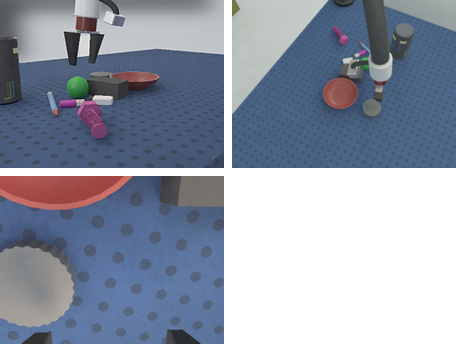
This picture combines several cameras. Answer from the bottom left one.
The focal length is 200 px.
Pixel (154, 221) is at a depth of 143 mm.
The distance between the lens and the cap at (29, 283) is 132 mm.
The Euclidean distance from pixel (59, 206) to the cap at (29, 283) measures 56 mm.
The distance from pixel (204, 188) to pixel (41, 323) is 134 mm.
